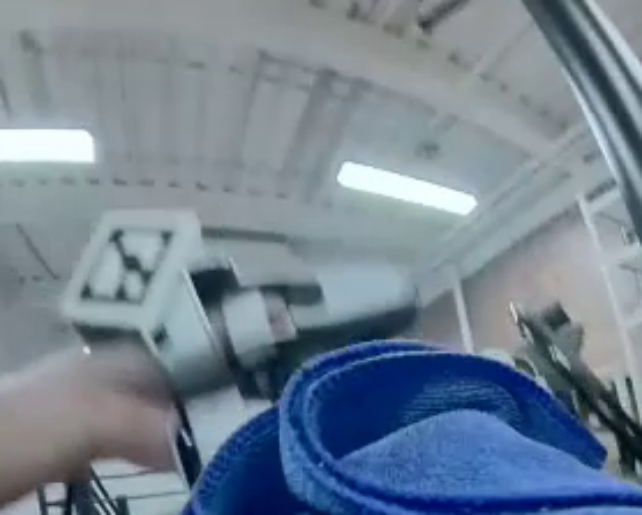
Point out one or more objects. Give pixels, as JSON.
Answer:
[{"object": "cloth", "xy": [412, 472]}]

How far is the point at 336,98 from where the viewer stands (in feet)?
8.69

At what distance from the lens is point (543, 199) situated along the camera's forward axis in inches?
116.02

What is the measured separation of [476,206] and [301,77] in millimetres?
1881

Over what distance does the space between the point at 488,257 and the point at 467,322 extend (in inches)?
31.27

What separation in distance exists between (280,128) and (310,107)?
0.30m

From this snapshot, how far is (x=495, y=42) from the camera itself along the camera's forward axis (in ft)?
7.01

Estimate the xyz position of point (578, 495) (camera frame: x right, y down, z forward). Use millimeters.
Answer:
(54, 52, 50)

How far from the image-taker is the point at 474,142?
2943 millimetres

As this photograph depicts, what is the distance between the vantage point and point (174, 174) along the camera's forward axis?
3.24 meters

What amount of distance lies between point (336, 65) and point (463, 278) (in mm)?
2798

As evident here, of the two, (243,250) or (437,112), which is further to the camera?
(243,250)

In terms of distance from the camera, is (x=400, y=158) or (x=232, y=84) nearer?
(x=232, y=84)

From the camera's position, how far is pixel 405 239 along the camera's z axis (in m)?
4.05

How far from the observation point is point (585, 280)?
7.704 ft

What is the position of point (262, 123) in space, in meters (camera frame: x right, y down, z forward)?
(-0.470, -1.010, 2.840)

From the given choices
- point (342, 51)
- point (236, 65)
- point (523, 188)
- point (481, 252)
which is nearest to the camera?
point (342, 51)

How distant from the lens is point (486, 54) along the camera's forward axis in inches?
87.48
